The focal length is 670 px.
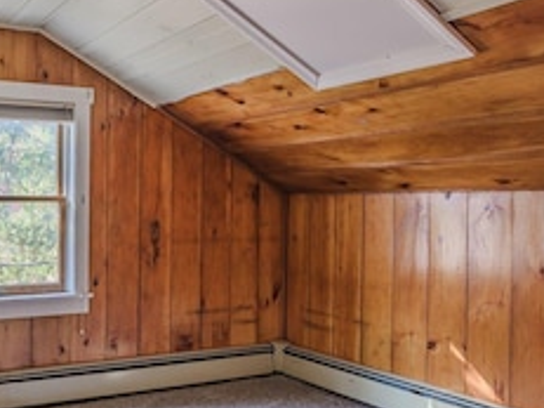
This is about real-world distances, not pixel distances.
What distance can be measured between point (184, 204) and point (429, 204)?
126cm

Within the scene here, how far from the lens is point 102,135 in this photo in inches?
134

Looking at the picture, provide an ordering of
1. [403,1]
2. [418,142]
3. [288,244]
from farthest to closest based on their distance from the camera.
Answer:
[288,244] > [418,142] > [403,1]

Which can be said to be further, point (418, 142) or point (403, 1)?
point (418, 142)

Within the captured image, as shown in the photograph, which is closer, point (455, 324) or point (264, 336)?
point (455, 324)

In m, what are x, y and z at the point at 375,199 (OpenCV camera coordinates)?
(0.50, -0.02, 3.68)

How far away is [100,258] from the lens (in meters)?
3.41

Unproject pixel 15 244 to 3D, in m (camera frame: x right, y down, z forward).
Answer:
(-1.30, 0.20, 3.21)

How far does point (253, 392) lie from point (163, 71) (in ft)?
5.81

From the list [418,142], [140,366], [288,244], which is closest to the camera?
[418,142]

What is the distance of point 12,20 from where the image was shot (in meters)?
2.98

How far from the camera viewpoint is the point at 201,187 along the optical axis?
3807 millimetres

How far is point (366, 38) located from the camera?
229 cm

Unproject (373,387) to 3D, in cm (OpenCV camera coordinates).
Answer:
(48, 94, 359)

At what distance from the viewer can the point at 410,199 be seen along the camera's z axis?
3.52 metres

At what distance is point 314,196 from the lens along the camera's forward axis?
13.2 feet

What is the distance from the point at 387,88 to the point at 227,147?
1469 mm

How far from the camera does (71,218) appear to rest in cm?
331

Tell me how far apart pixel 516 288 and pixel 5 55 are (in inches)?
99.5

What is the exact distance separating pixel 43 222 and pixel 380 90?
5.84 ft

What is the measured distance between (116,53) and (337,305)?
1833 mm

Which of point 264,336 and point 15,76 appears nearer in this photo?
point 15,76

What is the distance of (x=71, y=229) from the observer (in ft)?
10.9
